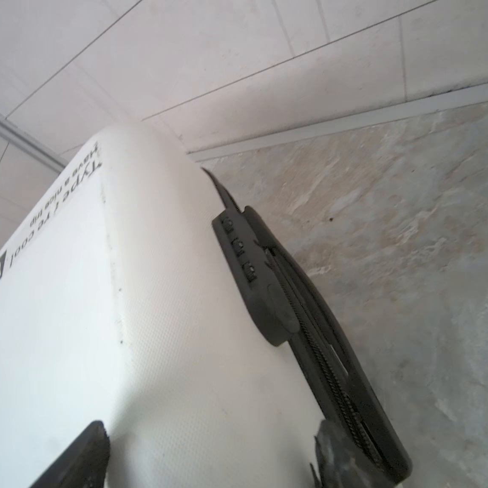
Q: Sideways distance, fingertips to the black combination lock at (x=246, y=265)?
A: Estimate: 20mm to the right.
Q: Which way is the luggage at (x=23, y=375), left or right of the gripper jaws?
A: Left.
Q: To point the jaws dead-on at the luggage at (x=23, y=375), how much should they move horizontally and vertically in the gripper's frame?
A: It's 91mm to the left and 21mm down.
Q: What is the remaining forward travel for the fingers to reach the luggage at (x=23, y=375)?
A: I'd say 48mm.
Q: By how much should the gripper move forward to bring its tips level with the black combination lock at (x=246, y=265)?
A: 54mm from the fingertips.
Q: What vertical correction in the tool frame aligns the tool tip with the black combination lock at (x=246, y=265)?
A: 33mm up in the tool frame.
